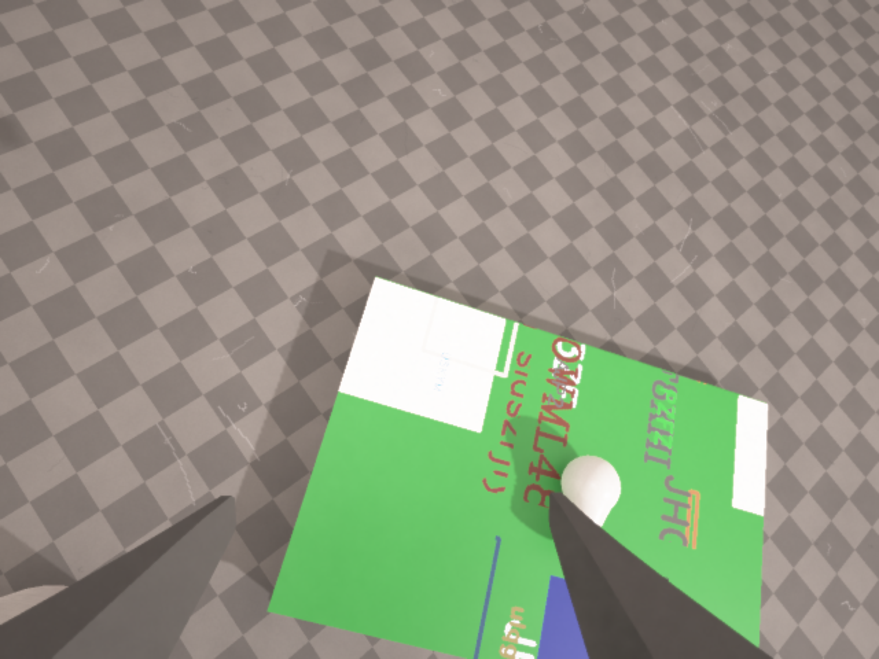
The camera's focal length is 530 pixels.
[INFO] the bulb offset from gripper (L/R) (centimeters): 7 right
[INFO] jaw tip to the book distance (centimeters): 12
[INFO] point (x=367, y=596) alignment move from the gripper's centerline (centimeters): 2 left; 8 down
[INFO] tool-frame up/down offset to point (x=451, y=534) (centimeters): 6 down
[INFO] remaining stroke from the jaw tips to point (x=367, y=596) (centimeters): 8
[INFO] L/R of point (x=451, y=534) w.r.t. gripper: right
